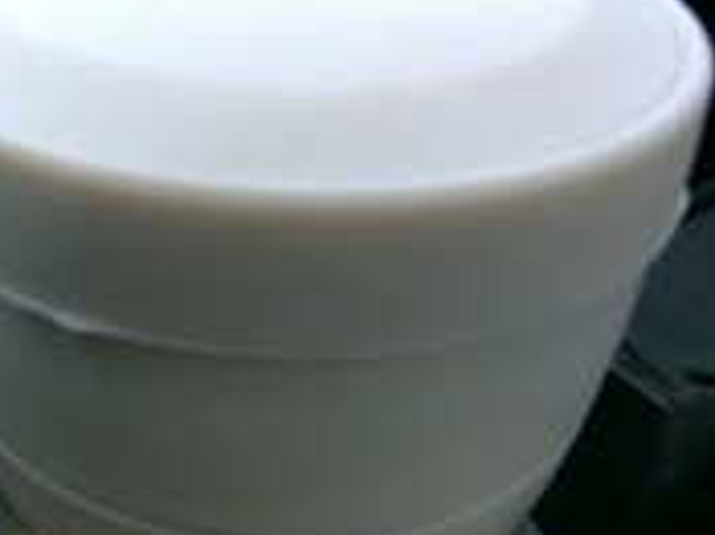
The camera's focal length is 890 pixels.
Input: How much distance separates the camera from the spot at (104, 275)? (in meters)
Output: 0.049 m
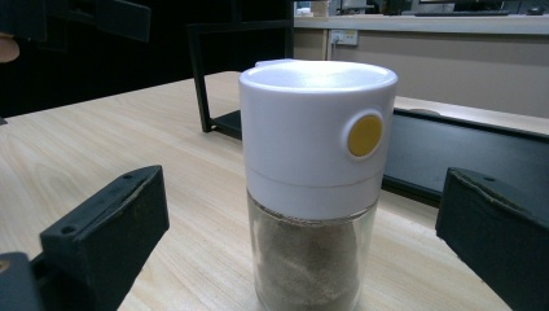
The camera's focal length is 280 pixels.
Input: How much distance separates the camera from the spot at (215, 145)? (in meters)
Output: 0.368 m
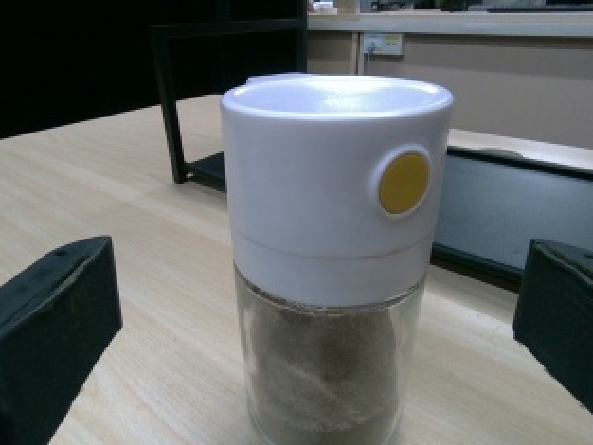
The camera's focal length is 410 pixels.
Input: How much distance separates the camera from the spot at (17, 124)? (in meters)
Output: 1.197 m
